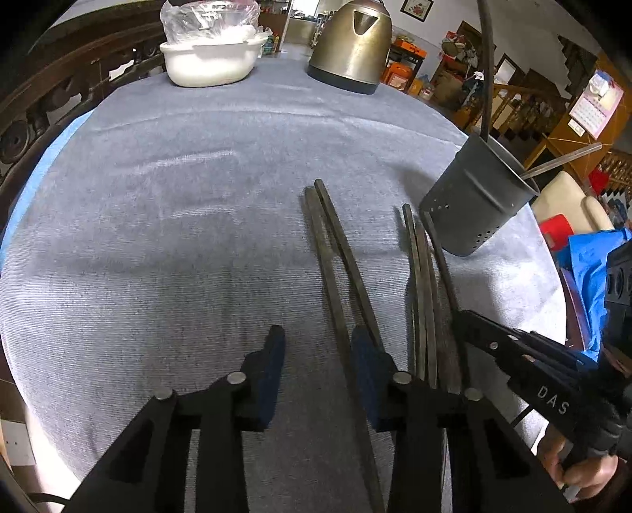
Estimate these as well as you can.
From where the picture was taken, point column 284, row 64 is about 393 millimetres away.
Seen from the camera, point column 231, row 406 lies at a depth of 63 millimetres.
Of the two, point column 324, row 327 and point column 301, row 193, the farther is point column 301, row 193.
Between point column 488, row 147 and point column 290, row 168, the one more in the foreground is point column 488, row 147.
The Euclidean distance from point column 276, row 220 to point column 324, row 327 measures 76 millimetres.
